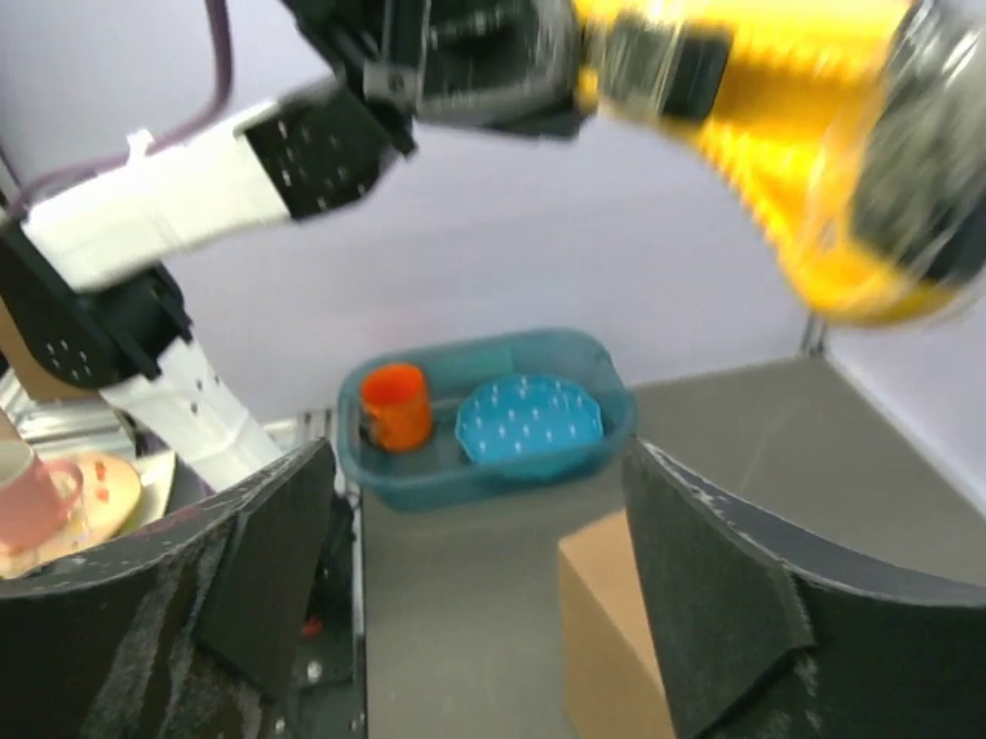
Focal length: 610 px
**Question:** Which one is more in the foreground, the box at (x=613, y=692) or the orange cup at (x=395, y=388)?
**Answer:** box

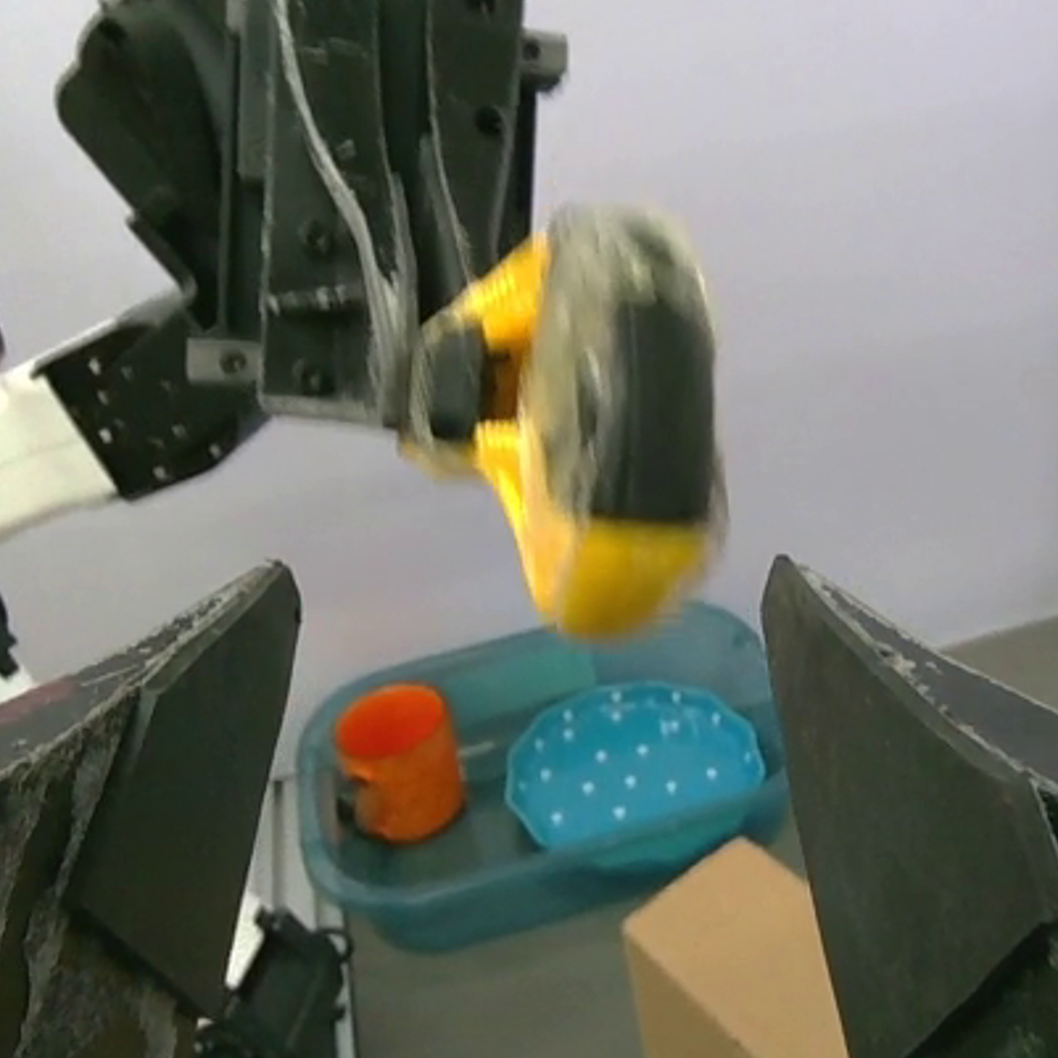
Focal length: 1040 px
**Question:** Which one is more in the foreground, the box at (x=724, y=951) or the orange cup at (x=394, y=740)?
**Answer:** box

